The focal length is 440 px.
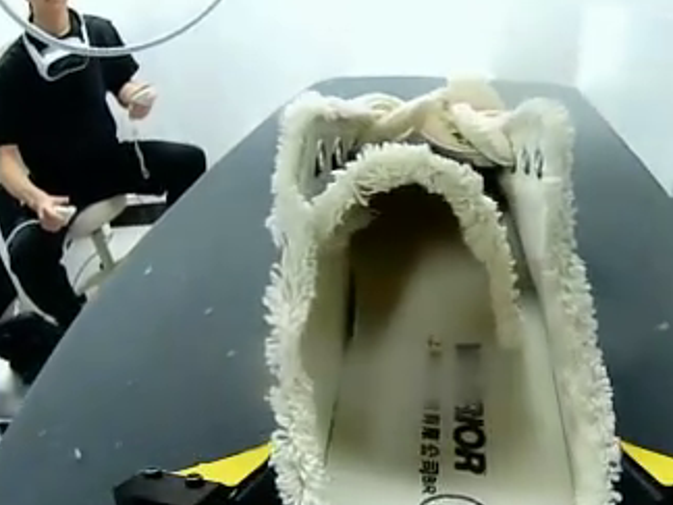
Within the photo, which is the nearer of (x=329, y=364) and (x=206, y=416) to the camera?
(x=329, y=364)

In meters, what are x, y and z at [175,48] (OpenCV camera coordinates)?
(-0.700, -0.819, 1.574)

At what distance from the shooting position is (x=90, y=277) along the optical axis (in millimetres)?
1618

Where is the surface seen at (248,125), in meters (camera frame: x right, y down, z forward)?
(-0.376, -0.510, 1.717)

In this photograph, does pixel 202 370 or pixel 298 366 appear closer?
pixel 298 366

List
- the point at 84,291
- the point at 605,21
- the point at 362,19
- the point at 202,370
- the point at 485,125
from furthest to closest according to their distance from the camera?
1. the point at 84,291
2. the point at 362,19
3. the point at 605,21
4. the point at 202,370
5. the point at 485,125

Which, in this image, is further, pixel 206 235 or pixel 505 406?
pixel 206 235

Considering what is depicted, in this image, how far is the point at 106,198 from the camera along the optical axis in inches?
52.69

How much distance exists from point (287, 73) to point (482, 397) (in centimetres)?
164.4

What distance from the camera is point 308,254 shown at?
10.0 centimetres

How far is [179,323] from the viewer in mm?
209

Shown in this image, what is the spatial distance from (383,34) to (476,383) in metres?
1.521

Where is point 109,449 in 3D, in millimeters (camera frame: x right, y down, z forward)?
(-99, 74, 150)

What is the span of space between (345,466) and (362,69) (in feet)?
5.145

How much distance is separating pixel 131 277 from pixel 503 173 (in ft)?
0.715

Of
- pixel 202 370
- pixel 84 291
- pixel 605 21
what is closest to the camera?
pixel 202 370

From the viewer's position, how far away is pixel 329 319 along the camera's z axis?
114mm

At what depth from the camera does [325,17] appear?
1.417 metres

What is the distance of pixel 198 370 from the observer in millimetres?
180

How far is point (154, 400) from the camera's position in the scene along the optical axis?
0.170 meters

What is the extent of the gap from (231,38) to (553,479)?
1754 mm

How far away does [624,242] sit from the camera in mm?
219

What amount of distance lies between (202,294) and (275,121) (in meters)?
0.307
